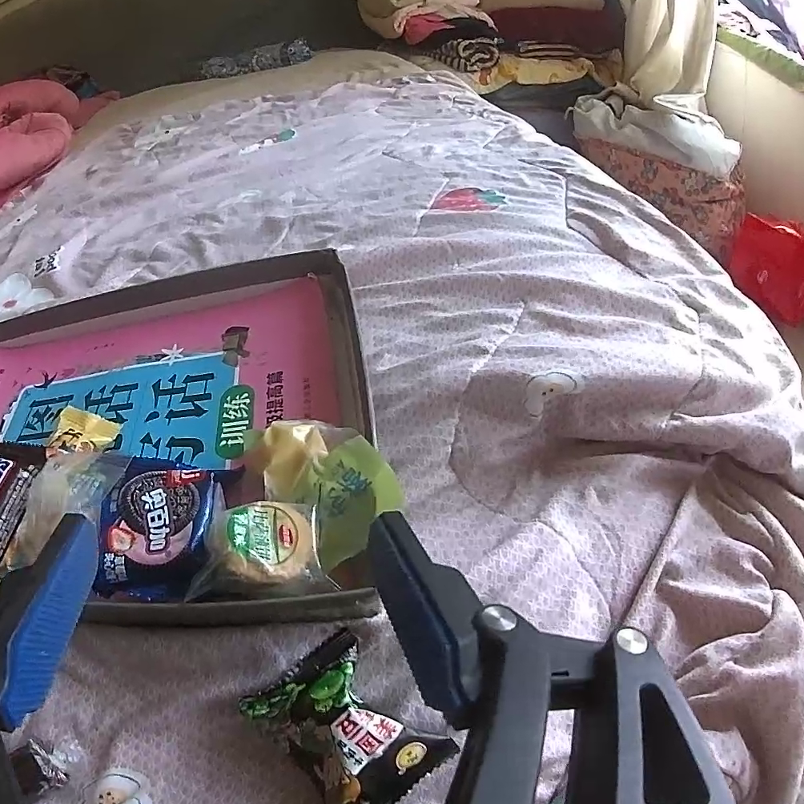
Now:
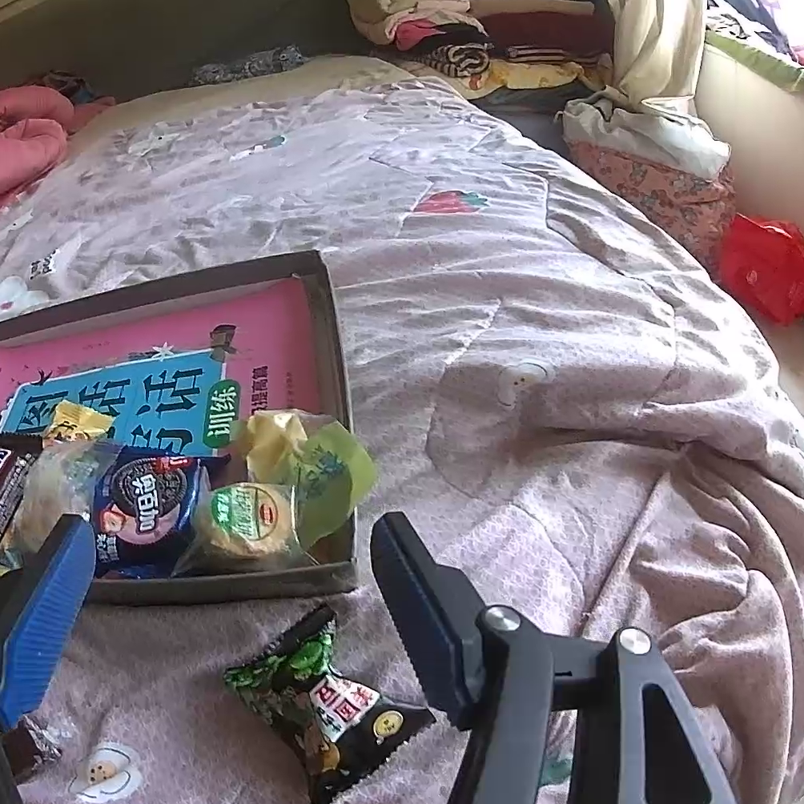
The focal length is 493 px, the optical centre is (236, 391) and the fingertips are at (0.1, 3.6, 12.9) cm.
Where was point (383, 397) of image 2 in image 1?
[406, 407]
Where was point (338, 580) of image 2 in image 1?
[361, 605]
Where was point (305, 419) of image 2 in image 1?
[326, 432]
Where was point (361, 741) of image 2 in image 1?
[383, 773]
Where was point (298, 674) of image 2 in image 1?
[319, 705]
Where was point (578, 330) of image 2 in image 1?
[605, 337]
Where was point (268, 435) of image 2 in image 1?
[286, 448]
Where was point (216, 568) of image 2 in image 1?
[232, 593]
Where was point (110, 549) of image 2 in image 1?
[118, 569]
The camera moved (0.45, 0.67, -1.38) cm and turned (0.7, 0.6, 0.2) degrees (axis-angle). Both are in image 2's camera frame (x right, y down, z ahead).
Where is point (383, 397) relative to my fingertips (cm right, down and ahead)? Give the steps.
Match in image 1: (406, 407)
Lens distortion: too large to triangulate
Depth ≈ 24.3 cm
Right of the camera ≈ 7.5 cm
Down from the camera ≈ 0.3 cm
From the fingertips = (right, down, depth) - fingertips = (7.5, 0.3, 24.3) - (0.1, 3.6, 12.9) = (7.4, -3.3, 11.4) cm
Between the fingers? no
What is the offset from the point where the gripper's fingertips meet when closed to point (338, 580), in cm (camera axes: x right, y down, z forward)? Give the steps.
Match in image 1: (361, 605)
Lens distortion: too large to triangulate
Depth ≈ 17.2 cm
Right of the camera ≈ 3.8 cm
Down from the camera ≈ 7.0 cm
From the fingertips = (right, down, depth) - fingertips = (3.8, 7.0, 17.2) - (0.1, 3.6, 12.9) = (3.7, 3.4, 4.3) cm
Between the fingers? no
